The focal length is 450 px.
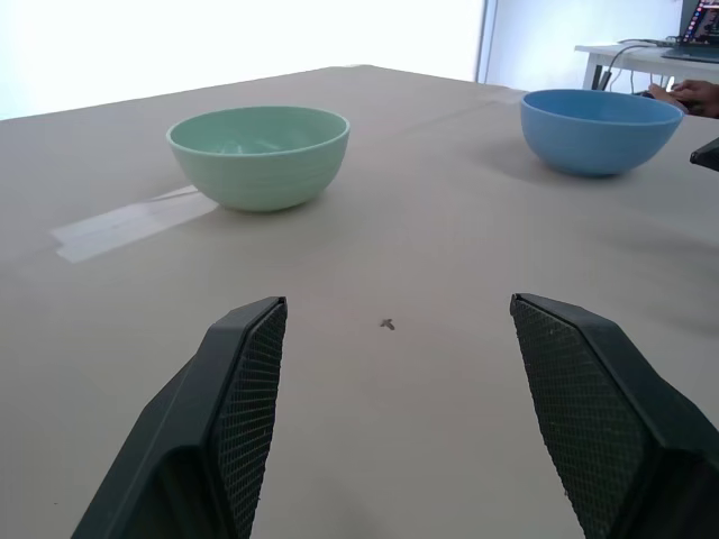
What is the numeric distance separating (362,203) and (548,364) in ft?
0.93

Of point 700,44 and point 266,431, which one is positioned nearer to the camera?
point 266,431

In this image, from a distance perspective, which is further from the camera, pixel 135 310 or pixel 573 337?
pixel 135 310

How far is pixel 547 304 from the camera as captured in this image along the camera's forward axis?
0.09 m

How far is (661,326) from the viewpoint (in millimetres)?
231

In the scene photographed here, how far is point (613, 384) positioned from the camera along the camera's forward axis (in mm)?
65

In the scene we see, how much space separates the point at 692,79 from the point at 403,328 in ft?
3.71

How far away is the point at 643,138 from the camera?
36.3 cm

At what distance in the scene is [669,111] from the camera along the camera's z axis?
394 millimetres

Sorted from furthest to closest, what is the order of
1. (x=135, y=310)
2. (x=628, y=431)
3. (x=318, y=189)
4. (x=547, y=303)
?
(x=318, y=189) → (x=135, y=310) → (x=547, y=303) → (x=628, y=431)

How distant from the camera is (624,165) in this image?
1.272ft

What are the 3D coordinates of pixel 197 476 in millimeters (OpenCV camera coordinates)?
(-22, 28, 60)

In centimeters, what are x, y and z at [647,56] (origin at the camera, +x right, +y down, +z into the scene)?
(67.8, -50.6, 102.6)

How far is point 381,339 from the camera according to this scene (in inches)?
8.76

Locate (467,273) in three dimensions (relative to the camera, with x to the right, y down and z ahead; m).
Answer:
(0.067, 0.001, 0.274)

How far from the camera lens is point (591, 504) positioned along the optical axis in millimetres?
70

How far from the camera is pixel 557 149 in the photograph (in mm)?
392

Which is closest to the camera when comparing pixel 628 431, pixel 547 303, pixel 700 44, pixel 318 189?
pixel 628 431

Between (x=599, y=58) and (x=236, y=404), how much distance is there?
4.332ft

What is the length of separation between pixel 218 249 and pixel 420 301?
0.14m

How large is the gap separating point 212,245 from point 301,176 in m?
0.08

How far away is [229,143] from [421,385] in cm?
30.1

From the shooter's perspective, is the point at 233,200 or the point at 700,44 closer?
the point at 233,200
